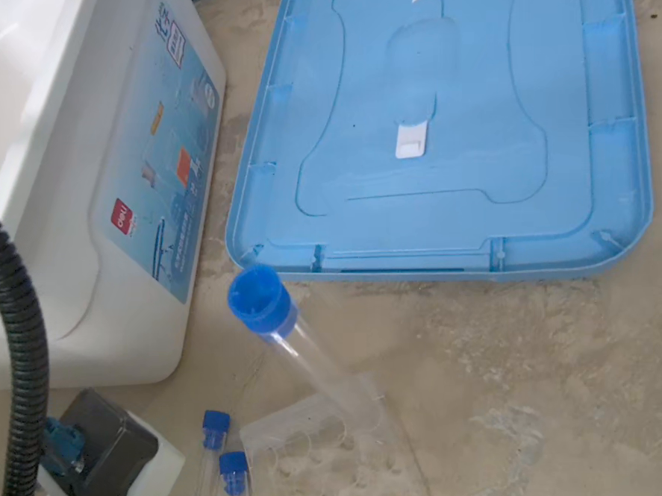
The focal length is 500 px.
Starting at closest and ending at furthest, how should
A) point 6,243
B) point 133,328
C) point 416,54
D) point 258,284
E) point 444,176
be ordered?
point 6,243
point 258,284
point 133,328
point 444,176
point 416,54

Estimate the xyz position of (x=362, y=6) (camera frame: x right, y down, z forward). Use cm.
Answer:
(2.2, -18.4, 42.9)

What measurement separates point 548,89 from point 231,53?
27.8 centimetres

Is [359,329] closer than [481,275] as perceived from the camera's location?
No

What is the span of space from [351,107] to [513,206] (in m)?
0.138

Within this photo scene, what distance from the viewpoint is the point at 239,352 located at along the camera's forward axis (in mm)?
323

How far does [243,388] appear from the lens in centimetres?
31.0

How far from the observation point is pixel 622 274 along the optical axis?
0.276m

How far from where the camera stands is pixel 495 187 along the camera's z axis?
315mm

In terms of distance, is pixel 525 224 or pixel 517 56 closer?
pixel 525 224

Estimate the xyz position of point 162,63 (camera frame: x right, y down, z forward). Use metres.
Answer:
(-0.116, -0.117, 0.335)

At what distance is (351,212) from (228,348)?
0.384ft

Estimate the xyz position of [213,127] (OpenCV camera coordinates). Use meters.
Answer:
(-0.098, -0.092, 0.408)

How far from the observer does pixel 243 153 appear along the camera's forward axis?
14.94 inches

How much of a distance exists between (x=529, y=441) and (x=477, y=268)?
0.286ft

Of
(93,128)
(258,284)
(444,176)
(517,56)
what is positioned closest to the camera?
(258,284)

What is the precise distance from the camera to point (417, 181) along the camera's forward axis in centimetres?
33.5

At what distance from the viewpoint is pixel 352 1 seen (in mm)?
436

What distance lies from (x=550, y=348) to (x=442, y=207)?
0.096 meters

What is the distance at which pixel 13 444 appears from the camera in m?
0.134

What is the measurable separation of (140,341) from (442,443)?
176mm

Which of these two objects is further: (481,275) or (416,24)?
(416,24)

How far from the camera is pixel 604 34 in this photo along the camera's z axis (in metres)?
0.339
